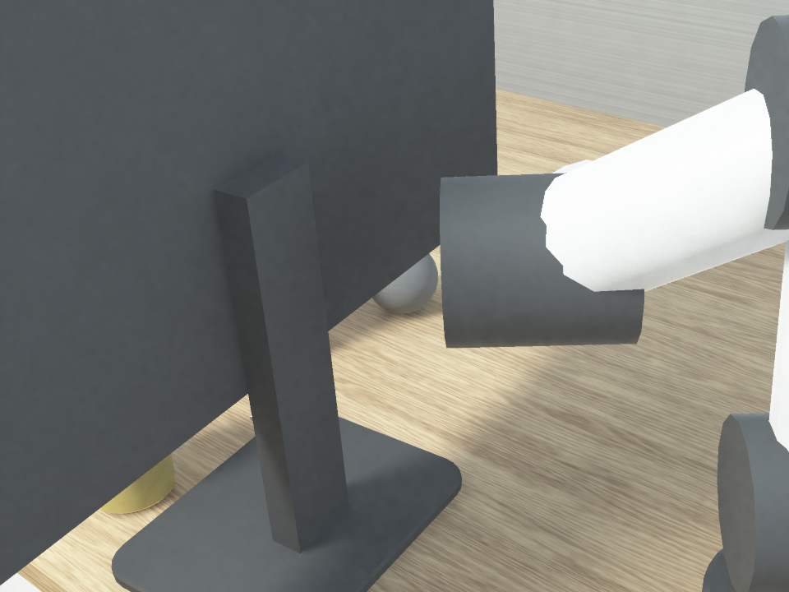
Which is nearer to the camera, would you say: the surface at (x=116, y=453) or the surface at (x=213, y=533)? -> surface at (x=116, y=453)
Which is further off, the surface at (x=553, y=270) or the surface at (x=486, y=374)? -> surface at (x=486, y=374)
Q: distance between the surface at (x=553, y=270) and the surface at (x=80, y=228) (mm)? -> 250
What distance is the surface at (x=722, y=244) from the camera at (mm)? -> 568
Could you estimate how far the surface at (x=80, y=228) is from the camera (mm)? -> 574
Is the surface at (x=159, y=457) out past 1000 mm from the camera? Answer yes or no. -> No.
